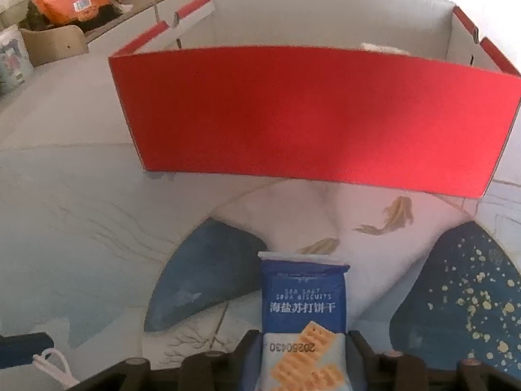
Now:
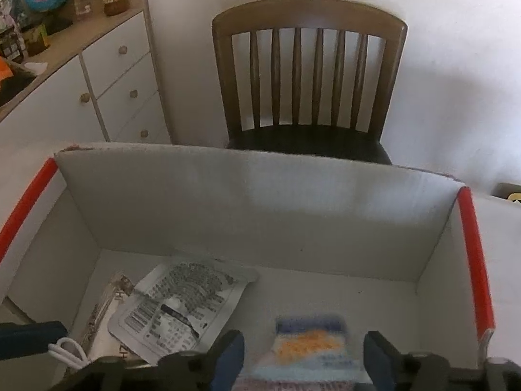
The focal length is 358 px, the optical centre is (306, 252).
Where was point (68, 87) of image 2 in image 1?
[145, 28]
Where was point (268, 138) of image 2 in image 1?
hidden
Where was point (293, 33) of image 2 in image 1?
hidden
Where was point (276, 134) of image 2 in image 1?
hidden
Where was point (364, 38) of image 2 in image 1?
hidden
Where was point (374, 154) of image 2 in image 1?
hidden
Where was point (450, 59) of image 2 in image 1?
hidden
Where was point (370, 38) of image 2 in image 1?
hidden
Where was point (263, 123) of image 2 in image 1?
hidden
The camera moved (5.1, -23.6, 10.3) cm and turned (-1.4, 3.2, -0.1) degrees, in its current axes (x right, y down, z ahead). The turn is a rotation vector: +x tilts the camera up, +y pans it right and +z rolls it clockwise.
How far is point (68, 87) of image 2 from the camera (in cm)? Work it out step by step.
Same point in image 1: (145, 28)
Lens distortion: too large to triangulate
Depth by eye ~ 55.7 cm
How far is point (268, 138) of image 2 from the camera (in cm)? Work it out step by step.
Same point in image 1: hidden, so can't triangulate
Depth by eye ~ 90.7 cm
